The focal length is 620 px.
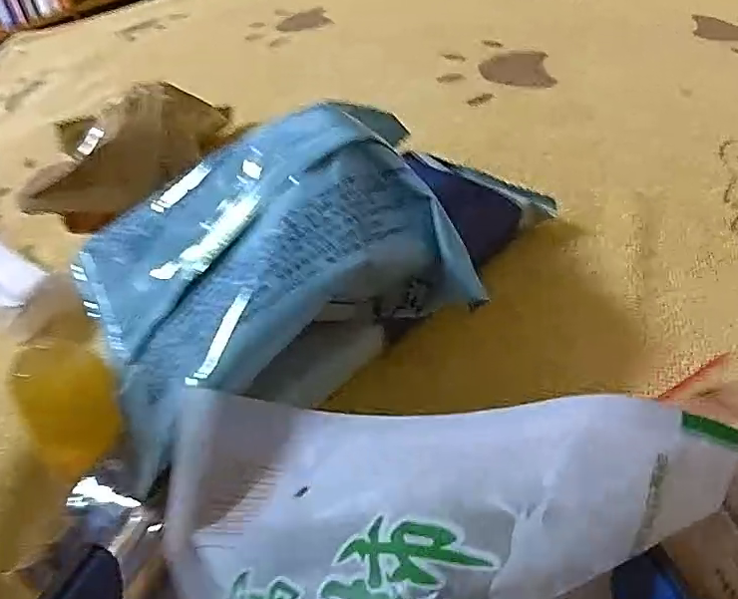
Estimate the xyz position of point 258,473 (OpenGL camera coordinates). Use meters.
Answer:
(-0.021, -0.033, -0.113)

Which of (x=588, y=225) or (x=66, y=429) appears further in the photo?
(x=588, y=225)

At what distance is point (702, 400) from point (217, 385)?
0.115 m

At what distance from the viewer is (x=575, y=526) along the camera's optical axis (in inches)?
3.45

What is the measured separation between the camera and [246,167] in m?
0.136

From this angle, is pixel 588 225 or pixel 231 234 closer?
pixel 231 234

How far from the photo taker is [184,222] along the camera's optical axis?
138mm

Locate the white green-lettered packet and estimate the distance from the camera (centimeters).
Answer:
[422, 571], 9.0 centimeters

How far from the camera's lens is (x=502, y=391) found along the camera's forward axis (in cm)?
15.2

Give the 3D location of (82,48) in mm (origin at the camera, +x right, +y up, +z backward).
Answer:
(-236, 216, -443)

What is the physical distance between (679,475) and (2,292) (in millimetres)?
223

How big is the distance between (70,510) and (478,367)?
110mm

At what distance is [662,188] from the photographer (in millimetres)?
198

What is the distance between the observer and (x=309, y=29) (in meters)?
0.360

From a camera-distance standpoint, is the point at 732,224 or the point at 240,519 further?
the point at 732,224

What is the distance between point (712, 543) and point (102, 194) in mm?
207

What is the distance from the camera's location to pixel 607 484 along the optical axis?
90mm

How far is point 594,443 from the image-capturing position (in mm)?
94
